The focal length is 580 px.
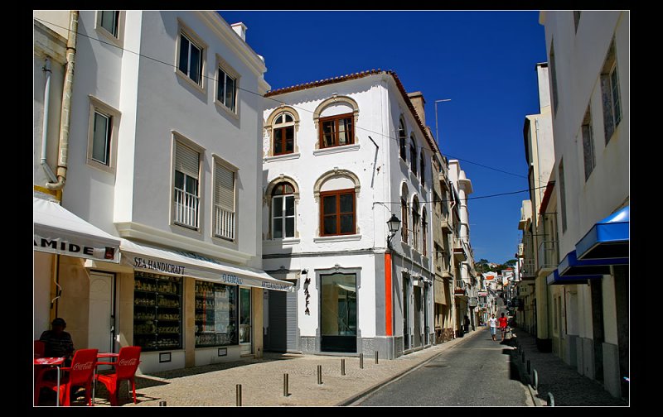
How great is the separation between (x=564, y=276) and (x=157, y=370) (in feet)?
31.7

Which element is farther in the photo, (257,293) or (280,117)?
(280,117)

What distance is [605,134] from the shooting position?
10.1 metres

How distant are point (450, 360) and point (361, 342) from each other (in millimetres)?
3436

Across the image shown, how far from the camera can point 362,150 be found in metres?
24.0

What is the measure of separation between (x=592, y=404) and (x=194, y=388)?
7.70 meters

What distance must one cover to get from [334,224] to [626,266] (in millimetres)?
15059

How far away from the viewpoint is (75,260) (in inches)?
438

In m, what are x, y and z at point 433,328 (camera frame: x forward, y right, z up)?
(31.25, 5.51, -6.50)

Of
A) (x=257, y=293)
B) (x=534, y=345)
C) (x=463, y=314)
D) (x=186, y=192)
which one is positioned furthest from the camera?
(x=463, y=314)

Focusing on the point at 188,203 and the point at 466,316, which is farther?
the point at 466,316

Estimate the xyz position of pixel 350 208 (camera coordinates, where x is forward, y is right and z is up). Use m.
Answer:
(24.12, 0.78, -0.02)

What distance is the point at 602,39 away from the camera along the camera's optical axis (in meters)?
9.70

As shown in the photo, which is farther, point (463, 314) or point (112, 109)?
point (463, 314)

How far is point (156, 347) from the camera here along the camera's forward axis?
1391 cm

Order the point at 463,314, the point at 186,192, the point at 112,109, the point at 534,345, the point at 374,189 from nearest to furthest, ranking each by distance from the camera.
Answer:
the point at 112,109, the point at 186,192, the point at 374,189, the point at 534,345, the point at 463,314

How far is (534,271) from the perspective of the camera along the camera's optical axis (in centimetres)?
3134

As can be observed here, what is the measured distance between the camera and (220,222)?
55.1 ft

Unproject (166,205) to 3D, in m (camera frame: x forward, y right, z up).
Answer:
(14.09, -4.03, 0.07)

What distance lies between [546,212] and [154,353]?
17803 millimetres

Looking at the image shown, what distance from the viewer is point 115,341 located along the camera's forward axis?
12.5 m

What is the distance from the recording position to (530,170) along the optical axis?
112ft

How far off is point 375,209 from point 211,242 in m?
8.86
